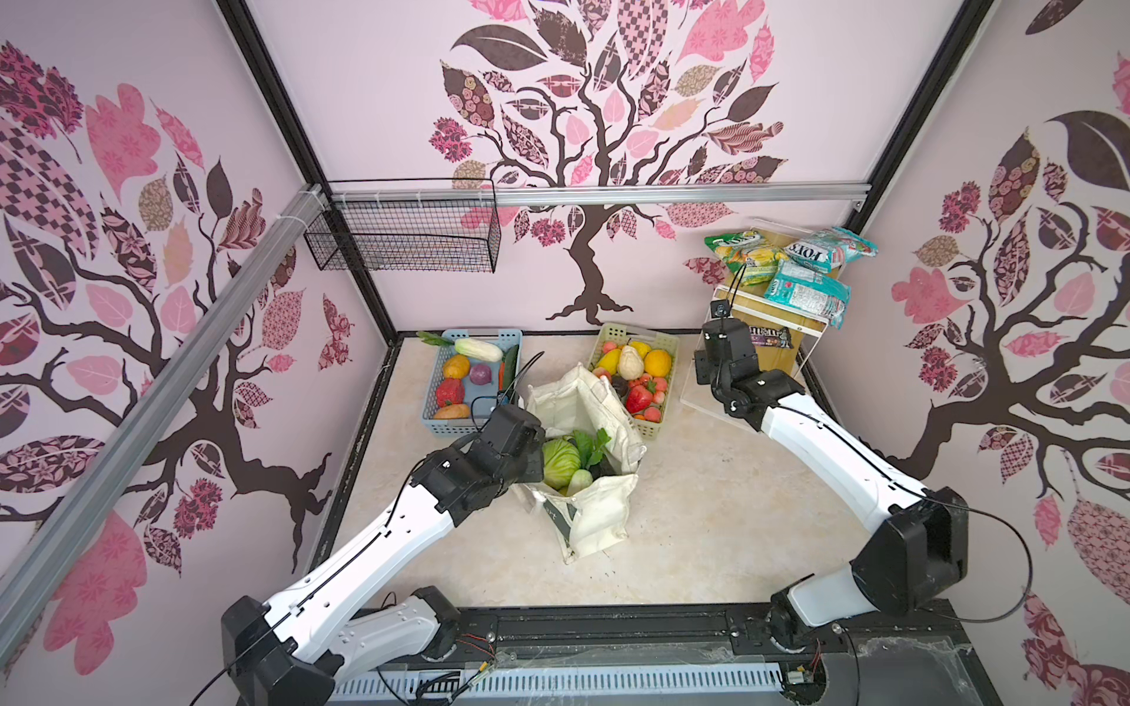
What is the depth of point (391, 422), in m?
1.041
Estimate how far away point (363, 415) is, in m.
1.119
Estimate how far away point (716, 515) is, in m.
0.896
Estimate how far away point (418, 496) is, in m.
0.483
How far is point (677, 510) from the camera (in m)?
0.907
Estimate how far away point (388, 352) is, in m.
1.253
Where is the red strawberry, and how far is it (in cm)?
(639, 398), 103.7 cm
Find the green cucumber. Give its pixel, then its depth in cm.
(509, 363), 107.0 cm
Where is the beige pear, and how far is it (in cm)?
(631, 368), 105.1 cm
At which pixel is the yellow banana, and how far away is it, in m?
(609, 361), 1.096 m
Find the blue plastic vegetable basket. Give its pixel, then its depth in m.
(471, 375), 1.094 m
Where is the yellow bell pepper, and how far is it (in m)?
(458, 366), 1.082 m
